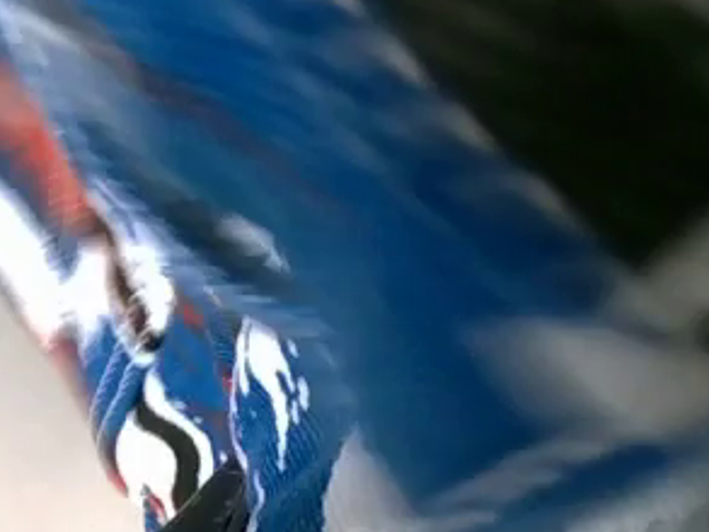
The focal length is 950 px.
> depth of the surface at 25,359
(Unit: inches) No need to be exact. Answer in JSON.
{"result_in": 11}
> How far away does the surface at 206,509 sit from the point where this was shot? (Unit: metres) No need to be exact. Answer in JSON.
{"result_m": 0.11}
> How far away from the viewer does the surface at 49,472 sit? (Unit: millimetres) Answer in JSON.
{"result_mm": 279}
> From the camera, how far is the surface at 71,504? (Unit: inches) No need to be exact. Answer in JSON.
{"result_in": 11}
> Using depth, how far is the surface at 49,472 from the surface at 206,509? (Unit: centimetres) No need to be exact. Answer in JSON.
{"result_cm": 18}
